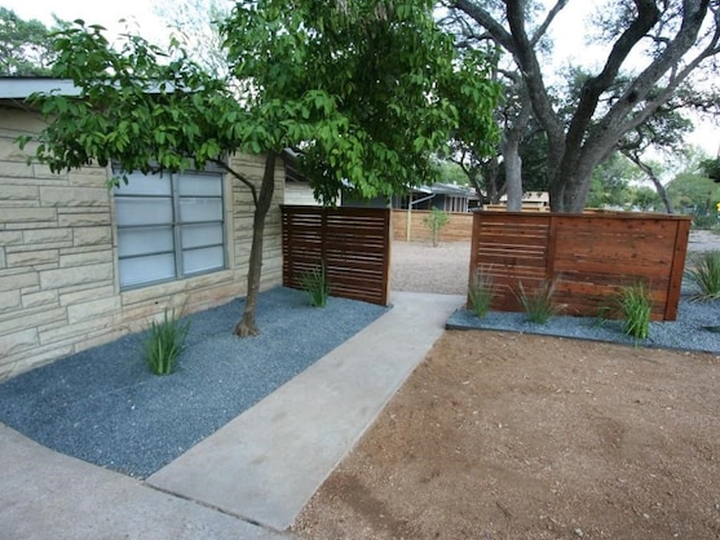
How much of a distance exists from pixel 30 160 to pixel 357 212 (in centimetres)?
398

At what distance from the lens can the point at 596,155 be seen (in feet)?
23.3

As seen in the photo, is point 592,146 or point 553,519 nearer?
point 553,519

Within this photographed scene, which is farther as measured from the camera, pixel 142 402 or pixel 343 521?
pixel 142 402

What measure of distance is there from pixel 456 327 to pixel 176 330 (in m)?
3.33

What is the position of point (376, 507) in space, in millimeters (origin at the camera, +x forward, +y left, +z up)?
(2231, -95, -1290)

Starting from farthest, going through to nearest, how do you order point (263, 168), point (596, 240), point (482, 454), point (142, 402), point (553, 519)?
point (263, 168), point (596, 240), point (142, 402), point (482, 454), point (553, 519)

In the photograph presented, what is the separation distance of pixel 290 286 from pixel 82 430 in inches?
177

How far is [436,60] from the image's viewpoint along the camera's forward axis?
3169 millimetres

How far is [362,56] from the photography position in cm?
345

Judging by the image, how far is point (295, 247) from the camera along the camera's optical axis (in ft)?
22.9

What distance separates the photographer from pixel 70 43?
2882mm

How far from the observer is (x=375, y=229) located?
6196 mm

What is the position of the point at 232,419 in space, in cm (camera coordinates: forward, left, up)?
(309, 95, -111)

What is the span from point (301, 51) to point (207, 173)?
10.2 ft

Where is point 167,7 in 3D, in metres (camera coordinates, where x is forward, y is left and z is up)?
(17.55, 8.10, 11.11)

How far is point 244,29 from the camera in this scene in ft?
10.7

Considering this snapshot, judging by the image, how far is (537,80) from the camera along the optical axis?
24.8ft

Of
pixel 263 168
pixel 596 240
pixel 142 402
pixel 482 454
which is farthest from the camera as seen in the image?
pixel 263 168

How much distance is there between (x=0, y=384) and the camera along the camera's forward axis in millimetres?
3464

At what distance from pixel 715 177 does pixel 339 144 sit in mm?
16448

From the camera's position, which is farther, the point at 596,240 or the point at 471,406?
the point at 596,240

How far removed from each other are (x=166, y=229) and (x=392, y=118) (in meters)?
3.13
